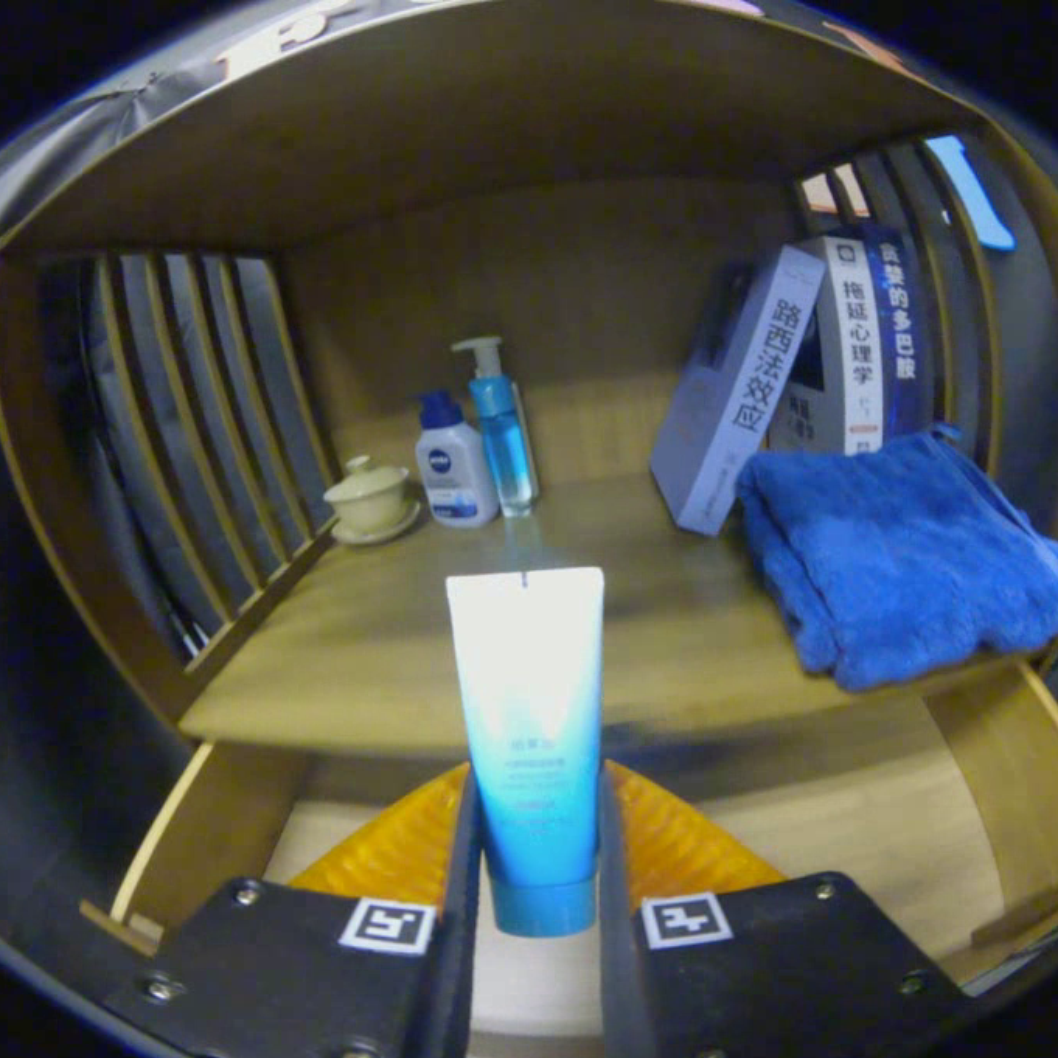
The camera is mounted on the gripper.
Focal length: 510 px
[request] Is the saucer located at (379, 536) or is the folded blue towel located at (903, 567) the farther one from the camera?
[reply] saucer
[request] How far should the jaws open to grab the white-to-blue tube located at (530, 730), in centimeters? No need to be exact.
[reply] 3
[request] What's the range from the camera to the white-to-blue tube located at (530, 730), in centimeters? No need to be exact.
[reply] 12
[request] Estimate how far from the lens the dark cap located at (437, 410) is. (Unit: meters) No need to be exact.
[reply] 0.39
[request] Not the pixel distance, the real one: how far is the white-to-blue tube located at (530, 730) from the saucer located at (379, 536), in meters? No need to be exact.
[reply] 0.35
